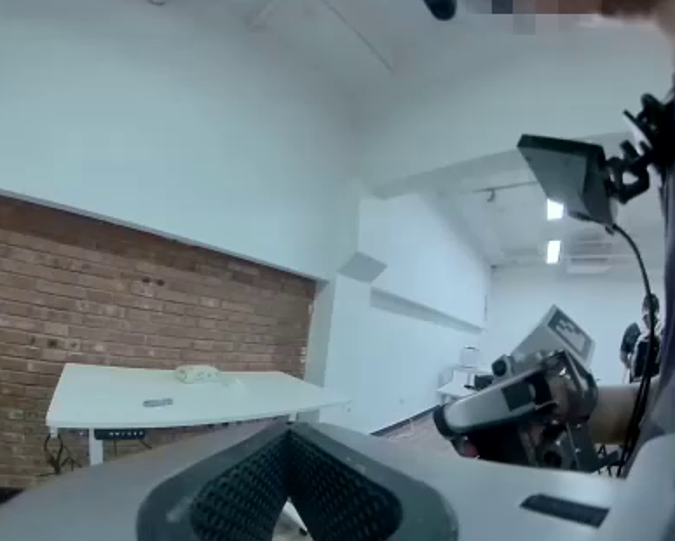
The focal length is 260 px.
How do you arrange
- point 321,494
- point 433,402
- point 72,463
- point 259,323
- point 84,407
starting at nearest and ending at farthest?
1. point 321,494
2. point 84,407
3. point 72,463
4. point 259,323
5. point 433,402

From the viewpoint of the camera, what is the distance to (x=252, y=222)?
1.345 metres

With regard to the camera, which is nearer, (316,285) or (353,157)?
(316,285)

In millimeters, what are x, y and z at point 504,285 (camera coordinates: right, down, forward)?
(3295, 235, 4943)

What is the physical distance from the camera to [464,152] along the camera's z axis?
1.500m

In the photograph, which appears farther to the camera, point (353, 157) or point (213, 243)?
point (353, 157)

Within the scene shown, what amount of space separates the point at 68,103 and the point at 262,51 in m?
1.297

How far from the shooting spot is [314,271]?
1.676 m

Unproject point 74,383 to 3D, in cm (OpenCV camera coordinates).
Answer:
(-86.0, 36.6, 55.4)

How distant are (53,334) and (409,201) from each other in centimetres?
298.4

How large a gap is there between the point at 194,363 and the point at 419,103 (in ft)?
7.243

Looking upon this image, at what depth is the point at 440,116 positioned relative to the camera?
1.636 m

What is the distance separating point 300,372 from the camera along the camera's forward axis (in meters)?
1.708

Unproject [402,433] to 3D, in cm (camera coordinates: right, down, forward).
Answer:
(77.1, 175.8, 260.8)

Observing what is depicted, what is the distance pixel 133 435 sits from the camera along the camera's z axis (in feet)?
1.533

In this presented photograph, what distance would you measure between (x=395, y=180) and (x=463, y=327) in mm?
3551

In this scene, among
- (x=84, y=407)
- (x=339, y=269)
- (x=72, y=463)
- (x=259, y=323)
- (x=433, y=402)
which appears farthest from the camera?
(x=433, y=402)

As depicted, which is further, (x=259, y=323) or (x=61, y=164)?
(x=259, y=323)

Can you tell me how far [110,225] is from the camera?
906 mm

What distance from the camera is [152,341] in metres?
1.008

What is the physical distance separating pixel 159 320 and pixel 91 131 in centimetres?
91.6

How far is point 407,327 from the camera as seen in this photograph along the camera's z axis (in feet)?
9.438

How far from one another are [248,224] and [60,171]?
0.907 metres
